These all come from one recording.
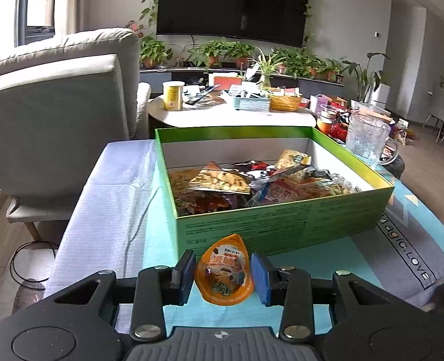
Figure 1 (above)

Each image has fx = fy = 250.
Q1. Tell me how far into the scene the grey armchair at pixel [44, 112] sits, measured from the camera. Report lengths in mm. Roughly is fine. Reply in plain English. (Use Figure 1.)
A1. Around 488mm.

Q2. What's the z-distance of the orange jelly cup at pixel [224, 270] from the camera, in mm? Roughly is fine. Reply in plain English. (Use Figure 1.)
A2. Maybe 134mm.

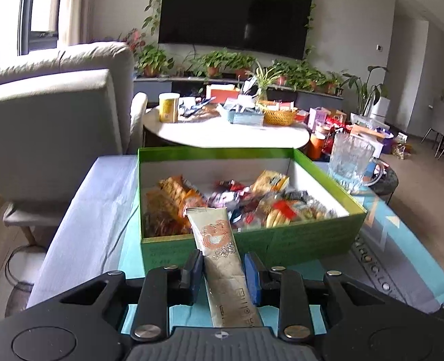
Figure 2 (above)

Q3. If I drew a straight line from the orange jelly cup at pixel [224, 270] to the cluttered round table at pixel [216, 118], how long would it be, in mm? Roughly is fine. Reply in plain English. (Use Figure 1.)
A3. That's roughly 866mm.

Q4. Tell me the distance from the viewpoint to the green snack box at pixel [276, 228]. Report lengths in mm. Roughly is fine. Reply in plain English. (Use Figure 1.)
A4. Estimated at 238mm.

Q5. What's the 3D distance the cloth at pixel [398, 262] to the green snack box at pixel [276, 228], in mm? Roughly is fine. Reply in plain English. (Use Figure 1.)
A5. My estimate is 179mm.

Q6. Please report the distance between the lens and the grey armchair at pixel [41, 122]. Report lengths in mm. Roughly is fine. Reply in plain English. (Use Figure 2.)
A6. Around 505mm.

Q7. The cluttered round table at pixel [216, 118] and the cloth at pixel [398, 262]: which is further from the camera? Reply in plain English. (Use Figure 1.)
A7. The cluttered round table is the farther one.

